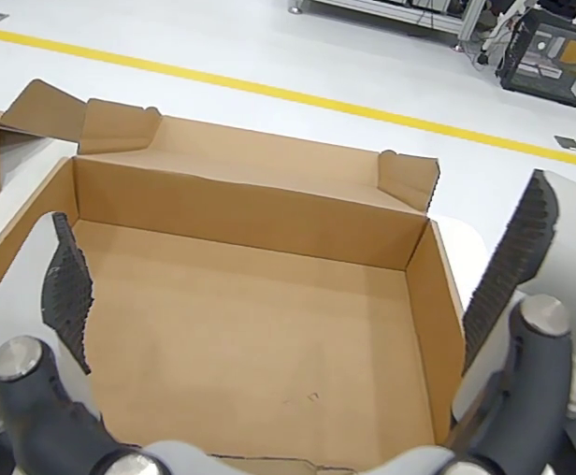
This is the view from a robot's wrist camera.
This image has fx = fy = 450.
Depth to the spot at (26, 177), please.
0.44 meters
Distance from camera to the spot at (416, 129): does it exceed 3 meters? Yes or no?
No
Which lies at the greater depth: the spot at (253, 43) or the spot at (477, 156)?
The spot at (253, 43)
